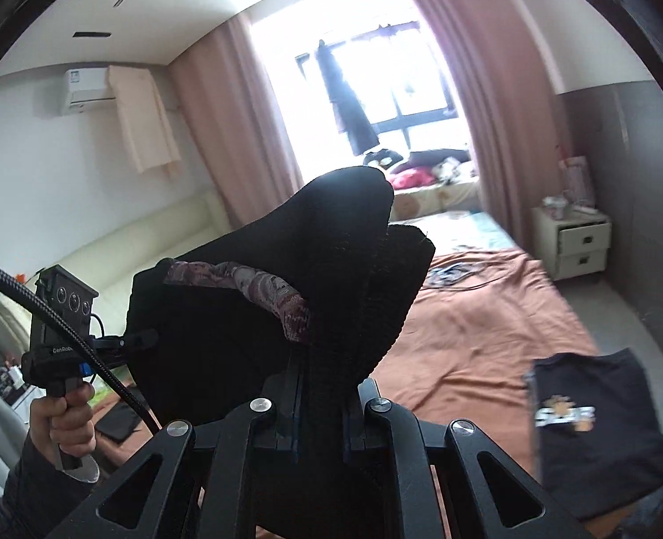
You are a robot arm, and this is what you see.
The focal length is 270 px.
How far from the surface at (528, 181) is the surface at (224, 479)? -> It's about 1.97 m.
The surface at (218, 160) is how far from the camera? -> Approximately 1.94 m.
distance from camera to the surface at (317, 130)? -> Its depth is about 2.05 m.
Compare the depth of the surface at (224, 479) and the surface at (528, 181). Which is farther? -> The surface at (528, 181) lies farther out.
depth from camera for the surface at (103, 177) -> About 1.25 m.
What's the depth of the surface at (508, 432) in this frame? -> Looks like 0.35 m.
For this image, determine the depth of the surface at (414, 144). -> Depth: 2.10 m.
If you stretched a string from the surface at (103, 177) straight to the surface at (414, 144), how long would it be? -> It's about 2.35 m.
